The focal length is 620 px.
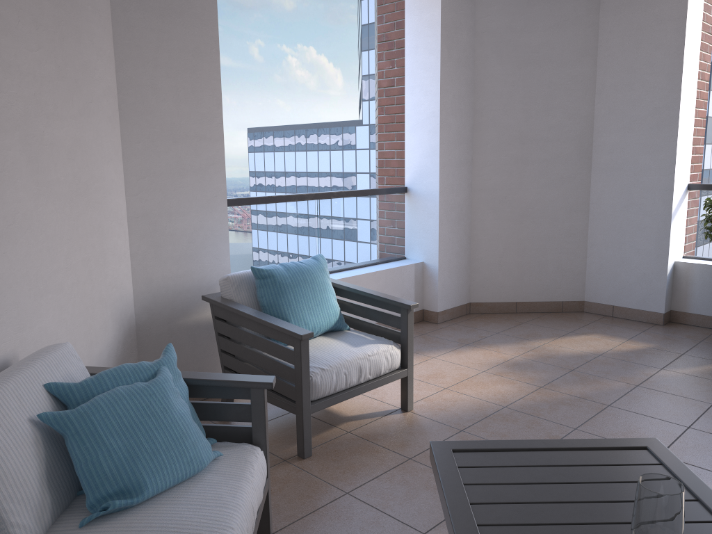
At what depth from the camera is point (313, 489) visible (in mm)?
2544

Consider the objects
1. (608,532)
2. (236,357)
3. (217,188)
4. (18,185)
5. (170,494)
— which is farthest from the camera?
(217,188)

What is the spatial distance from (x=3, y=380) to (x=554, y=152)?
4.47 metres

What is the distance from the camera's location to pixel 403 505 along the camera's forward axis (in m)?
2.42

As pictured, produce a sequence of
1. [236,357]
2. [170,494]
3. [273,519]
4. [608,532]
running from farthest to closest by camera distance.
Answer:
1. [236,357]
2. [273,519]
3. [170,494]
4. [608,532]

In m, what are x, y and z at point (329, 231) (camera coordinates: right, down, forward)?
(-0.20, -0.26, 4.52)

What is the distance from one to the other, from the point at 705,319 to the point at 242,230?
361 centimetres

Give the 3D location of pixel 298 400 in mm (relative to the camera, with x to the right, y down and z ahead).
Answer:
(-257, 600, 2766)

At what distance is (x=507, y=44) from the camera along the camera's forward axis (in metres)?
4.94

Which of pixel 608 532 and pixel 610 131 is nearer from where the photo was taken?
pixel 608 532

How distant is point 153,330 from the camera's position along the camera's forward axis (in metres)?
3.23

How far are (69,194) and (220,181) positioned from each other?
3.48 feet

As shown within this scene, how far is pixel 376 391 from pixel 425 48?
2.69 metres

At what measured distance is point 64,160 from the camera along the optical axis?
7.90 ft

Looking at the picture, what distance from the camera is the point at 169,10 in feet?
10.2

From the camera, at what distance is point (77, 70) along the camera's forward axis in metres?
2.53

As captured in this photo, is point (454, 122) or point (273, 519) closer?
point (273, 519)

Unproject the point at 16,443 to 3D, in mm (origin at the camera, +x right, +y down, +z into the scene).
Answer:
(-870, 453, 1579)

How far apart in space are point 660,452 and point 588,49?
4.00 meters

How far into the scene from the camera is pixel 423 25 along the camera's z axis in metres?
4.73

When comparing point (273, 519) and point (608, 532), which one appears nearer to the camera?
point (608, 532)

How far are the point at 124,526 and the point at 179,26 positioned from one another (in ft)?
8.10

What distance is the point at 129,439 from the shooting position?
1.73 m
